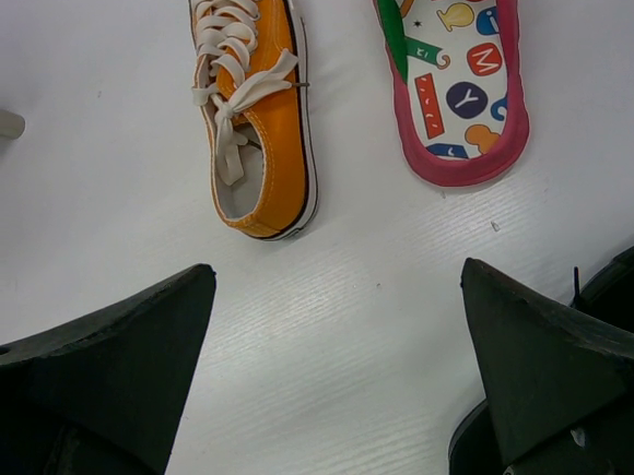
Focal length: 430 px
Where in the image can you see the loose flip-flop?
(459,72)
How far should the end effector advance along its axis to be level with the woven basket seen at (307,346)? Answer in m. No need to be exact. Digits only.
Not visible.
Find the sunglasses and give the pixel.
Not in the image.
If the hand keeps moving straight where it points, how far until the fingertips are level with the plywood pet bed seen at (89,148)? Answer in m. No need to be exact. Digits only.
No plywood pet bed visible.
